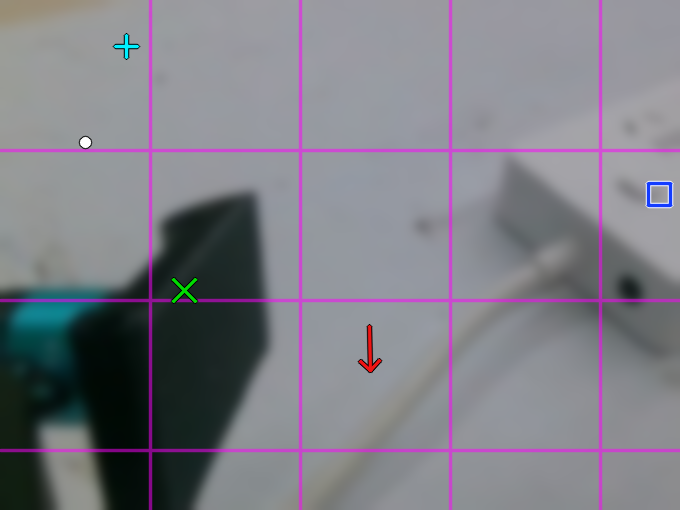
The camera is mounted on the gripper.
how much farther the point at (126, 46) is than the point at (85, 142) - 6.4 cm
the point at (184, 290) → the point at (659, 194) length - 18.3 cm
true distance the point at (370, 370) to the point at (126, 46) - 23.4 cm
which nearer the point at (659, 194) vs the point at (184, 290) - the point at (184, 290)
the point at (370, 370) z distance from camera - 20.7 cm
